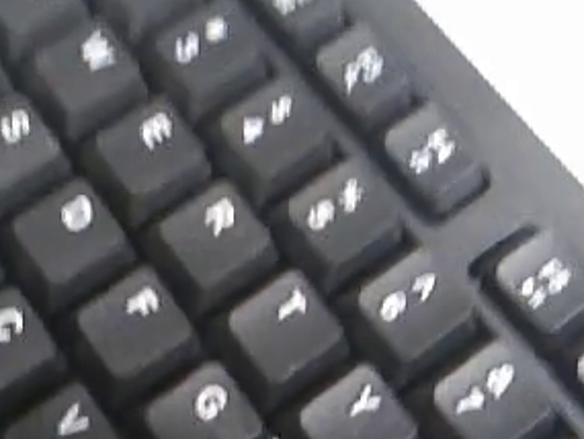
How far does the spot at pixel (117, 435) sit from the spot at pixel (312, 216)?
A. 9.9 cm
B. 4.7 cm
B
How far would I have to move to get from the spot at pixel (308, 425) to the spot at pixel (349, 173) in a straight line?
A. 8.6 cm
B. 2.1 cm
C. 4.3 cm
C
distance from camera to the spot at pixel (164, 253)?
A. 4.4 cm
B. 8.4 cm
C. 2.3 cm
D. 16.1 cm
D
what is distance of the spot at pixel (349, 173) to the camera
A. 37.0 cm
B. 16.9 cm
B
Compare the depth of the spot at pixel (117, 435) and the spot at pixel (132, 11); which is closer to the camera?
A. the spot at pixel (117, 435)
B. the spot at pixel (132, 11)
A
What is the distance between the camera and the spot at pixel (312, 216)?
A. 31.1 cm
B. 16.5 cm
B
What's the distance to the spot at pixel (308, 425) from the camera position?
A. 55.0 cm
B. 15.1 cm
C. 23.2 cm
D. 35.8 cm
B
